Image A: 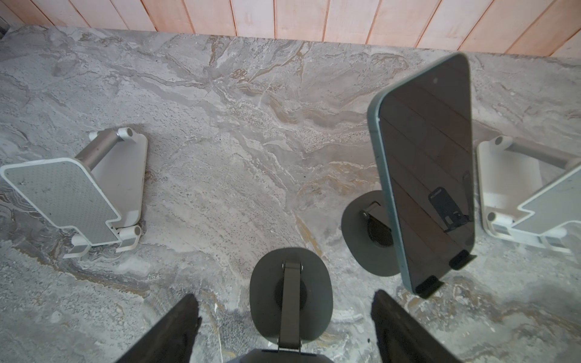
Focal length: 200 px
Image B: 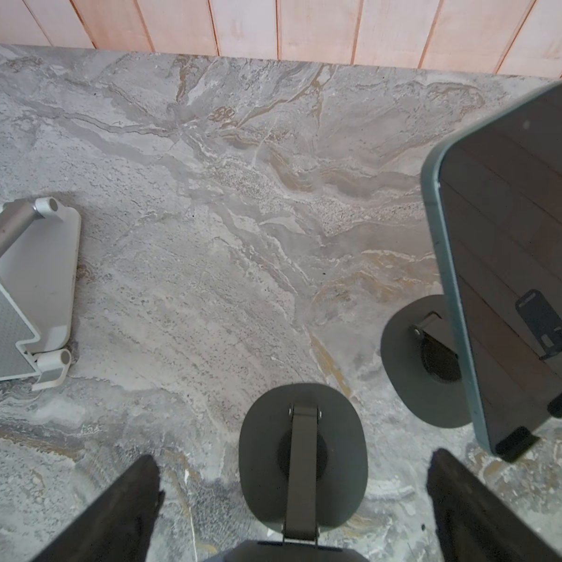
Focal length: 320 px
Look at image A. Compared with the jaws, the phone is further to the right in the image.
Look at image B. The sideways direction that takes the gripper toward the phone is right.
